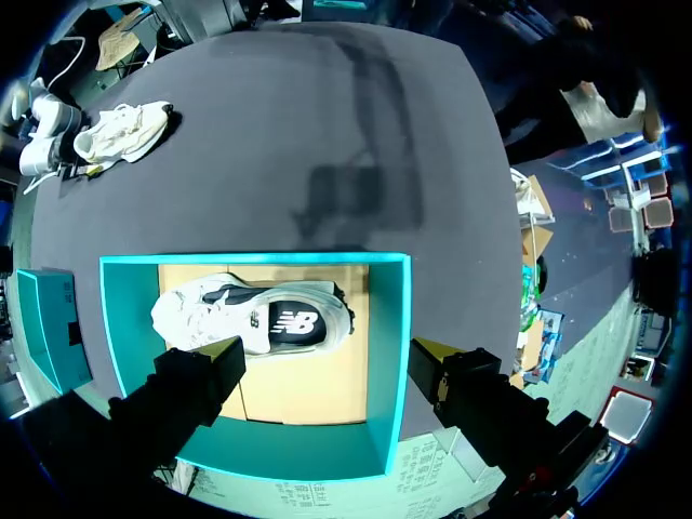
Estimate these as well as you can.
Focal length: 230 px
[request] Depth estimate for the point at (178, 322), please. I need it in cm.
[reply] Approx. 24.8 centimeters
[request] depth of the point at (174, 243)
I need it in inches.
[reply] Approx. 12.4 inches
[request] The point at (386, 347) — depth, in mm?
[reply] Approx. 247 millimeters
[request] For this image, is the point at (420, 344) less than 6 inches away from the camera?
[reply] Yep
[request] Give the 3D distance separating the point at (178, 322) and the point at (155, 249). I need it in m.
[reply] Approx. 0.162 meters
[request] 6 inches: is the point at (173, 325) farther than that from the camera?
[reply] Yep
